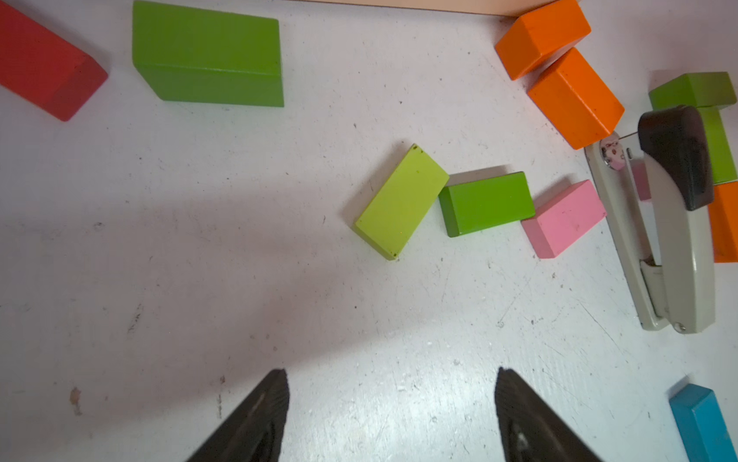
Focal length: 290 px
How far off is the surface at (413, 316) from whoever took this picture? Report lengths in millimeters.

173 mm.

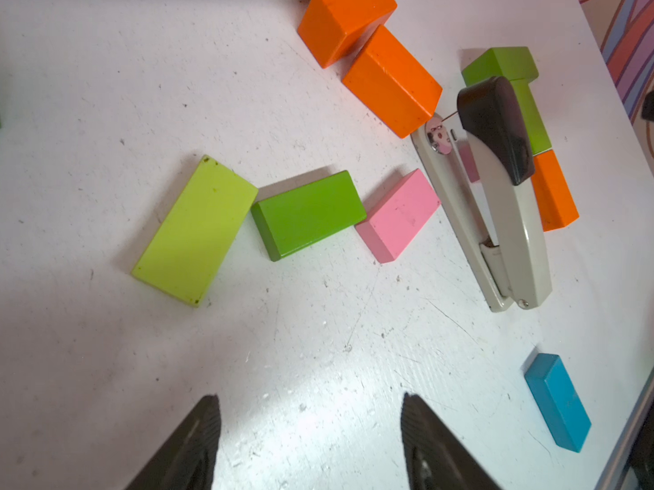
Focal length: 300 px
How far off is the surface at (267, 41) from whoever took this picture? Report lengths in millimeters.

181 mm.

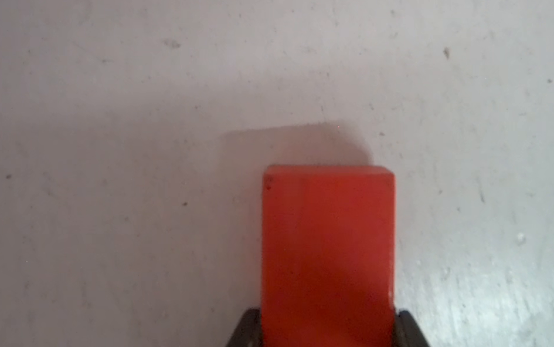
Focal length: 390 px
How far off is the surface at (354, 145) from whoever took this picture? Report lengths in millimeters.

99 mm.

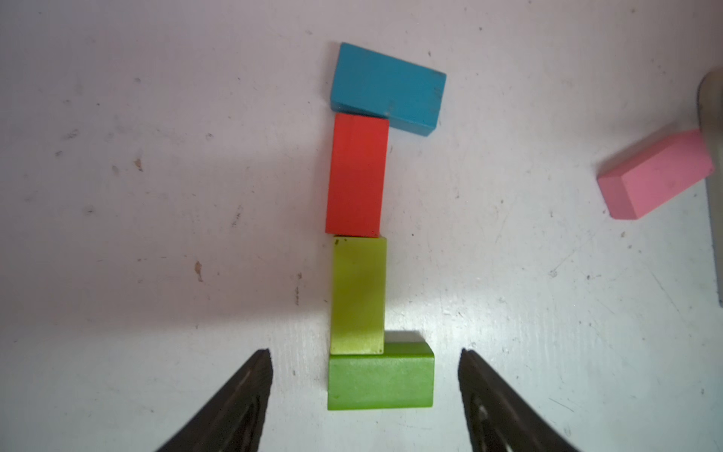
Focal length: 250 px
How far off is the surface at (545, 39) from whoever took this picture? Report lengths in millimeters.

154 mm.

